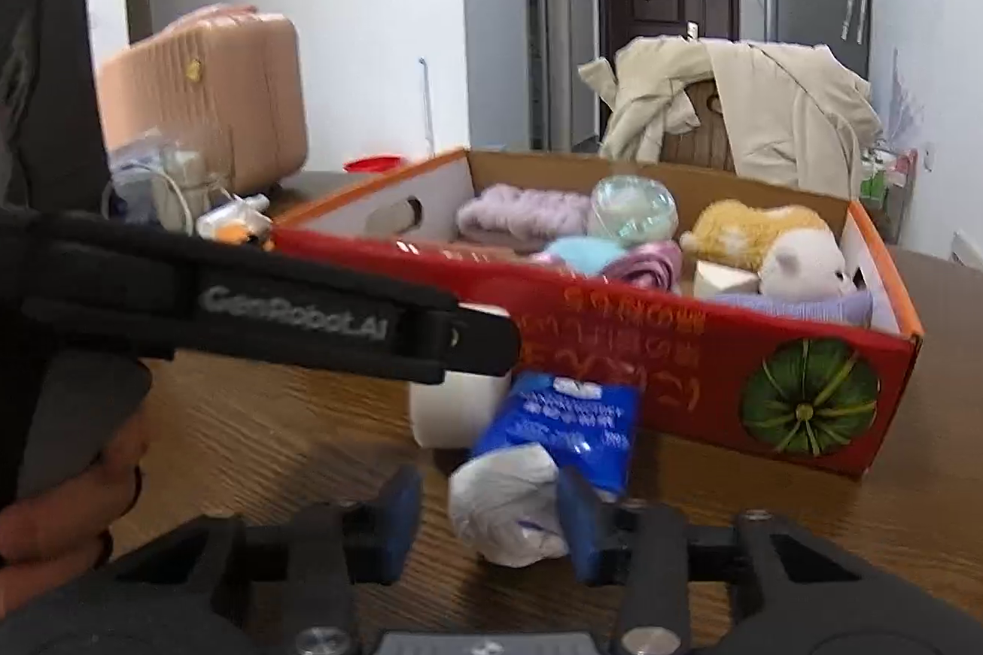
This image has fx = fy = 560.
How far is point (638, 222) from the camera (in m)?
0.361
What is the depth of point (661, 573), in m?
0.073
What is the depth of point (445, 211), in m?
0.448
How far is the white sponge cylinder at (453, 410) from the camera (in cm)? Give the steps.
Actual size: about 3.5 cm
Endpoints: (409, 410), (497, 410)
Size in pixels = 497 - 409 = 88 px
Depth = focal length * actual size / size in pixels = 560 * 3.5 / 88 = 22.3 cm
